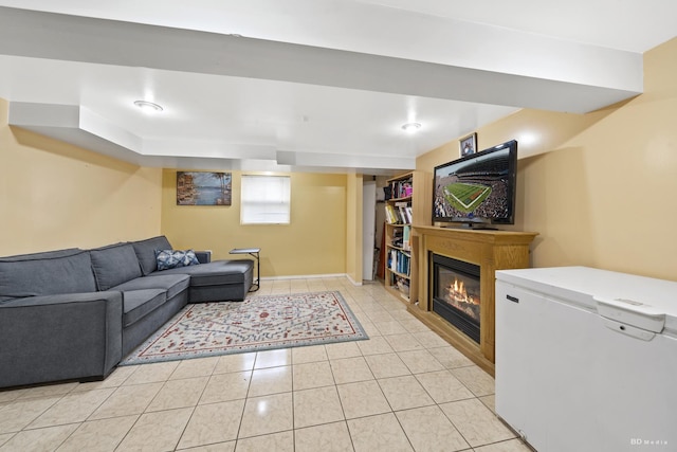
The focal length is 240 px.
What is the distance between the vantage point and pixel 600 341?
1015 mm

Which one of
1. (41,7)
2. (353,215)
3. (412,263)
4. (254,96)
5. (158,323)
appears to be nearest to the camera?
(41,7)

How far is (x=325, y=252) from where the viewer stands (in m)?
5.11

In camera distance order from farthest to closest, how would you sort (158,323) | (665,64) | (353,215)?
(353,215) > (158,323) > (665,64)

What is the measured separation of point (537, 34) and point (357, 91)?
111cm

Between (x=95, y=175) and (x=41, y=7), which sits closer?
(x=41, y=7)

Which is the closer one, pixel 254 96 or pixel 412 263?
pixel 254 96

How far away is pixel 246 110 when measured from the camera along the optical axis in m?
2.30

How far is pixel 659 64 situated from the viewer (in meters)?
1.35

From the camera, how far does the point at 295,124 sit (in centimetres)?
262

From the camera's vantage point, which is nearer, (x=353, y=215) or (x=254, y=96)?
(x=254, y=96)

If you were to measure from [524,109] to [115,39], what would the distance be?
2.76 metres

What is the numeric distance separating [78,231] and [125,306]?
1508 mm

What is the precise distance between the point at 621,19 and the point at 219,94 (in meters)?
2.50

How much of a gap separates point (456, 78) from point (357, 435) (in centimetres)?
205

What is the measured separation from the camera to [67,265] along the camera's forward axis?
2.24 metres

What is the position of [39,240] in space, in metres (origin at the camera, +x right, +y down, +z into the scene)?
(-2.93, 0.15, 2.39)

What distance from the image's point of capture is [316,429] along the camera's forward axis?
1.43 metres

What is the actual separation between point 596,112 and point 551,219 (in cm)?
75

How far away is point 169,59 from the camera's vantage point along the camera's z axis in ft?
3.79

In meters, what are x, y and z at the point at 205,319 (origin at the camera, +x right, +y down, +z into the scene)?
(-1.62, 1.14, 2.97)

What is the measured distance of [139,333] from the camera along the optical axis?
7.52 ft

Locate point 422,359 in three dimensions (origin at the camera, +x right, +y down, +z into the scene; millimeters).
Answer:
(746, 1182, 2156)
